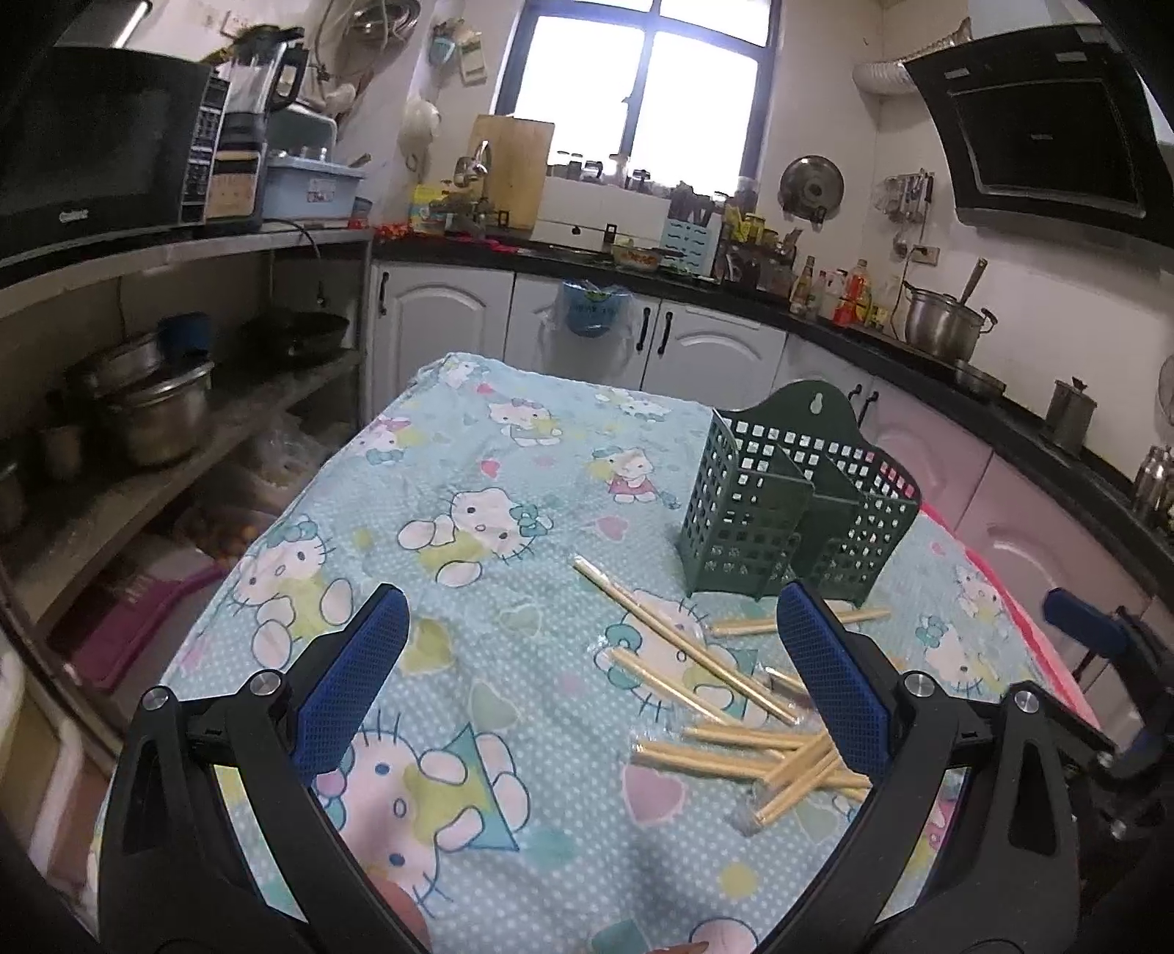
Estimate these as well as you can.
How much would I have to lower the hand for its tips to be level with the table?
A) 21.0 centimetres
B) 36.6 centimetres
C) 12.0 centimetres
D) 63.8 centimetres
C

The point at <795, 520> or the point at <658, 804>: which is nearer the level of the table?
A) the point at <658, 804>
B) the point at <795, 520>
A

